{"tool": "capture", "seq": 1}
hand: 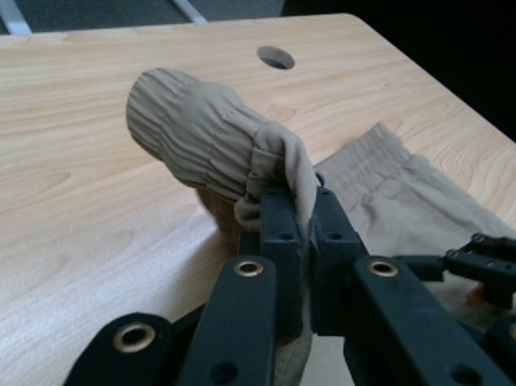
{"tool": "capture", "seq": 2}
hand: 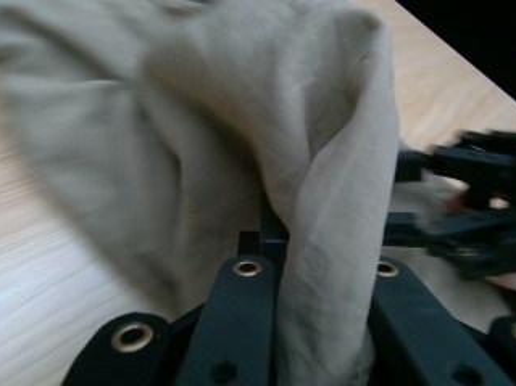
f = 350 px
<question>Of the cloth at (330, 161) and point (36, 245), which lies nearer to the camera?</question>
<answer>The cloth at (330, 161), it seems.</answer>
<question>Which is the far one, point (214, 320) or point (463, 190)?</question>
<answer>Point (463, 190) is more distant.</answer>
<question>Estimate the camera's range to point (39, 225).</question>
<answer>I'd say 17.2 cm.</answer>
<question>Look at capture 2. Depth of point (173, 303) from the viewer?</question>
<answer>Estimated at 17.3 cm.</answer>
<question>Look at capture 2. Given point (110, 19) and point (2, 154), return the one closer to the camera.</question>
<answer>Point (2, 154) sits closer.</answer>
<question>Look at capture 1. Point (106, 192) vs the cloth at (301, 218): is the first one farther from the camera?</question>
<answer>yep</answer>
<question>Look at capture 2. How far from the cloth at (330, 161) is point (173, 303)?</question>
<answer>Close to 12.5 cm.</answer>
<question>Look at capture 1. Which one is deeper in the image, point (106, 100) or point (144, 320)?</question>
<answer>Point (106, 100) is the more distant one.</answer>
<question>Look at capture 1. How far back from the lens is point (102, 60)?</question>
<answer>I'd say 33.1 cm.</answer>
